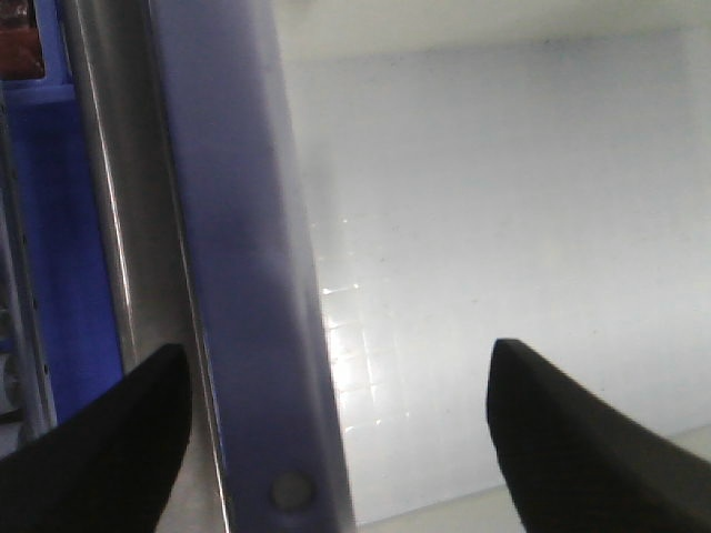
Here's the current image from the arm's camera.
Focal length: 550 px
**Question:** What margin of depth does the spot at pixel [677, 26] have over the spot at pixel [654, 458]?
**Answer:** approx. 27.1 cm

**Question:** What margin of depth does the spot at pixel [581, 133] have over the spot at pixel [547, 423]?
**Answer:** approx. 24.4 cm

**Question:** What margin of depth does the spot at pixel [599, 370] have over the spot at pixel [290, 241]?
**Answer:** approx. 22.8 cm

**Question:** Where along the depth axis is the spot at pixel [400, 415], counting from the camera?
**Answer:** approx. 29.8 cm

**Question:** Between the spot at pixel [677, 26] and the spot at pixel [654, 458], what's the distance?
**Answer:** approx. 36.0 cm

